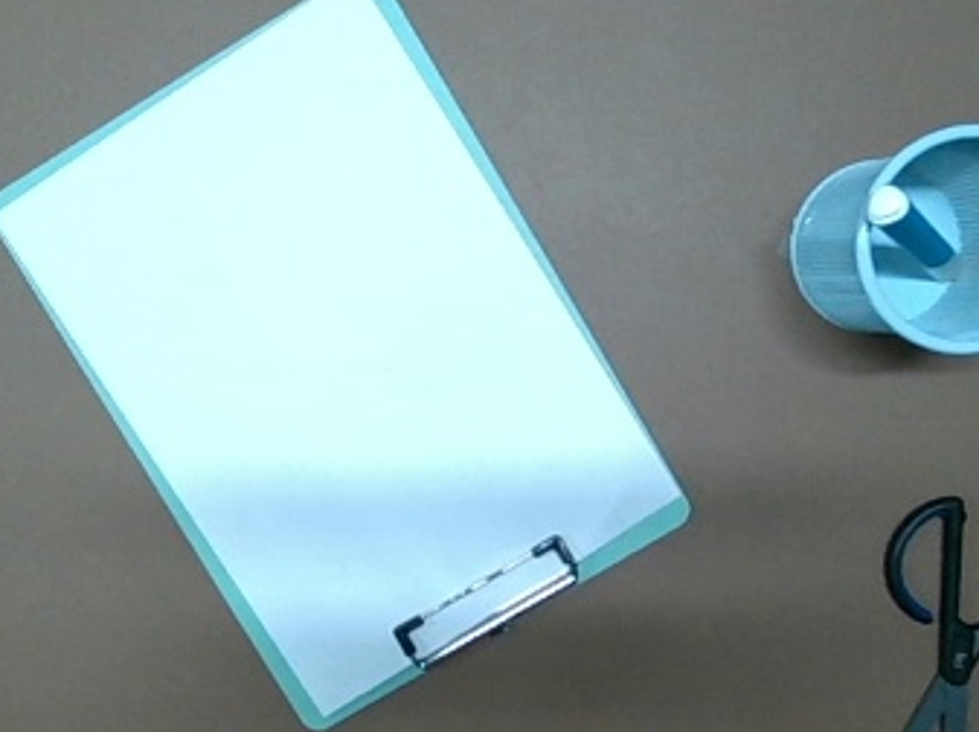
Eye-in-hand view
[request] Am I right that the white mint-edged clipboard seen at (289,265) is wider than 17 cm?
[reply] Yes.
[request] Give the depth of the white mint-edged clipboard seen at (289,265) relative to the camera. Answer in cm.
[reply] 54.3 cm.
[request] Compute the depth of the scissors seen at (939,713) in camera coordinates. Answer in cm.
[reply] 55.6 cm.
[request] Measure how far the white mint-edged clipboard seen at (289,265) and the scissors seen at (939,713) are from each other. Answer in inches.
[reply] 15.3 in.
